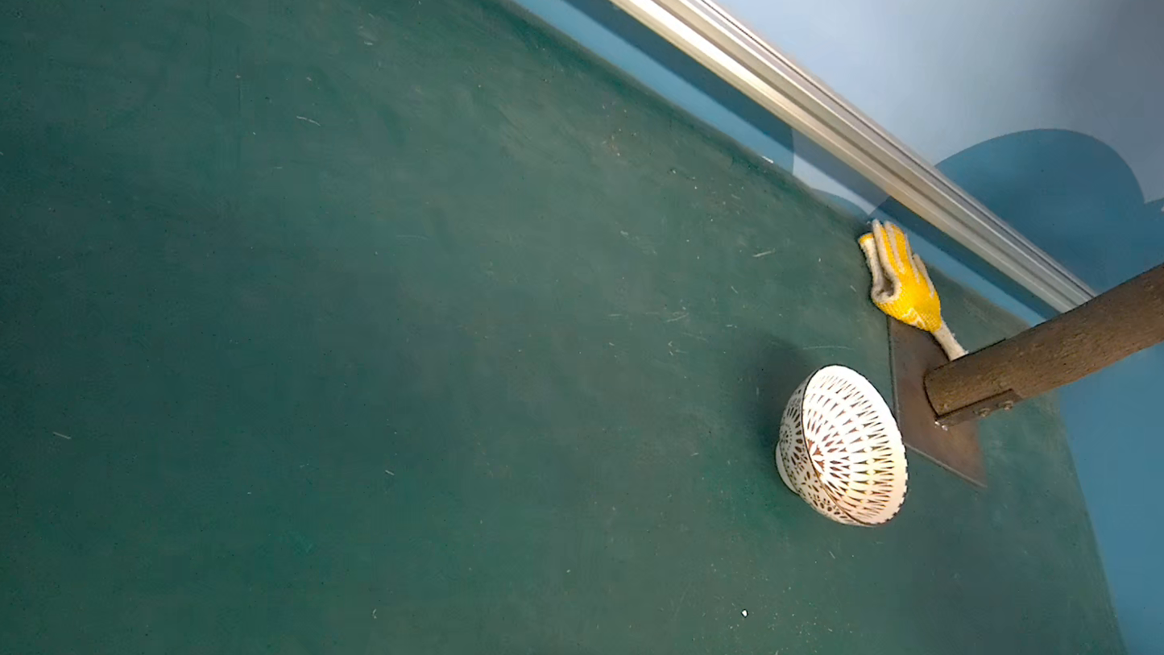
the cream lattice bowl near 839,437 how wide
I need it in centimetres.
Roughly 11.3 cm.
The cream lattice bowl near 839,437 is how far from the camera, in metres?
Roughly 0.402 m from the viewpoint.
